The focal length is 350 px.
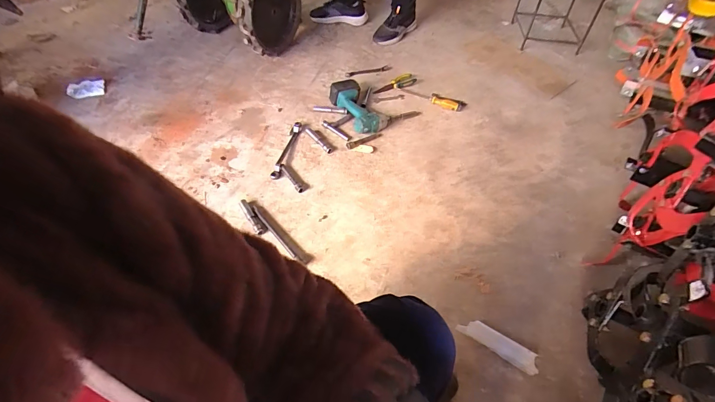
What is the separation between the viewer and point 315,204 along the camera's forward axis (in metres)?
1.07

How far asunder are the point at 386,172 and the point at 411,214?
180 mm

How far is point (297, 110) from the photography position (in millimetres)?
1332

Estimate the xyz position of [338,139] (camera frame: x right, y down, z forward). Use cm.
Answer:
(-6.9, -22.5, 125.6)

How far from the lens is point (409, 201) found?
109.5 centimetres

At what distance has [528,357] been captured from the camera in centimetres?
81.9

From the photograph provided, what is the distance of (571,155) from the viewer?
1264 millimetres

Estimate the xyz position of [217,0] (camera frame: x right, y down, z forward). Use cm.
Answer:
(-64.1, -91.6, 158.1)

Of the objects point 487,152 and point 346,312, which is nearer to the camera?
point 346,312

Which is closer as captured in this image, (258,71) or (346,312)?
(346,312)

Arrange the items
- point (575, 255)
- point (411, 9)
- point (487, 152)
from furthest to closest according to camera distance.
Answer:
1. point (411, 9)
2. point (487, 152)
3. point (575, 255)

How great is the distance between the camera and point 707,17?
1004 mm

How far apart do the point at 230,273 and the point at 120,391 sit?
9.0 cm

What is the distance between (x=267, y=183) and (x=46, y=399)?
1.06m

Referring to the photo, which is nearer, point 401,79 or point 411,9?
point 401,79

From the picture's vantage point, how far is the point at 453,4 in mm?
1902

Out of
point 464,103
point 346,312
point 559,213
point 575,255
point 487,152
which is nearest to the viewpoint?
point 346,312

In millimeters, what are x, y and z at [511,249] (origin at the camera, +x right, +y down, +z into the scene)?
(450, 143, 1012)

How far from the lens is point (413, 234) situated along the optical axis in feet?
3.35

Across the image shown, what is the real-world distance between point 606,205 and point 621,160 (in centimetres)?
26.2

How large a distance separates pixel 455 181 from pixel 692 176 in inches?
22.98

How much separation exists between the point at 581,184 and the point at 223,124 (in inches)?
49.93

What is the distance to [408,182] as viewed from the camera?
1139 mm
